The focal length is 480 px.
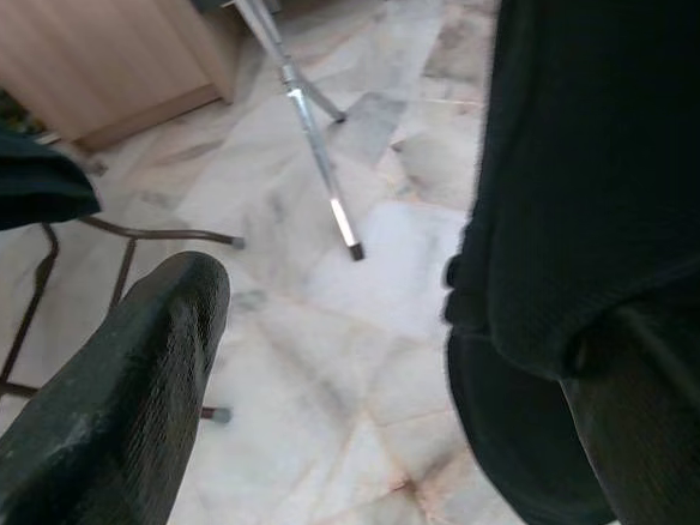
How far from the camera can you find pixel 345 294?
3.013 feet

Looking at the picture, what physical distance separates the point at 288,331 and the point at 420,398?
0.29 metres

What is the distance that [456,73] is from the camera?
1.17m

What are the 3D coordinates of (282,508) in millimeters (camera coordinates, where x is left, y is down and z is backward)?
(107, 390, -756)

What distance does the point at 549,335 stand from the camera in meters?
0.08

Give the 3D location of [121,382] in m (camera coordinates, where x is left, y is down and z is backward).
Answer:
(0.028, 0.015, -0.059)

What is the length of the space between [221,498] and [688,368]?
2.865ft

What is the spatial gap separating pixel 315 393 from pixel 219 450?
0.661 feet

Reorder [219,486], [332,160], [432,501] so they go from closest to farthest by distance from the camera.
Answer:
[432,501] → [219,486] → [332,160]

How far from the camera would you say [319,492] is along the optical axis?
0.75 meters

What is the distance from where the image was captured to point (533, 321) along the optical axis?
85 mm

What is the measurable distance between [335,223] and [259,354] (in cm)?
31.2

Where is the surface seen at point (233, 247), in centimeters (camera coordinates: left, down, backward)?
(26.6, -3.3, -109.1)

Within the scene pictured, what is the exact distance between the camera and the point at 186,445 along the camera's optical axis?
7.9 cm

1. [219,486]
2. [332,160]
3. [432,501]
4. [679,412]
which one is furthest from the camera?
[332,160]

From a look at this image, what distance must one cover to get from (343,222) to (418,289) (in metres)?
0.20

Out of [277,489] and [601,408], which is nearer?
[601,408]

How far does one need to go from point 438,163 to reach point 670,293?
978 millimetres

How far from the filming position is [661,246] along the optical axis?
7.4 centimetres

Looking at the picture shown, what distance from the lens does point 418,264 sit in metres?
0.90

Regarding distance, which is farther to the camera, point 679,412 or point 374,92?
point 374,92

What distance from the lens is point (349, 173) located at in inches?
43.05

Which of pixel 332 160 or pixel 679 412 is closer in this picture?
pixel 679 412
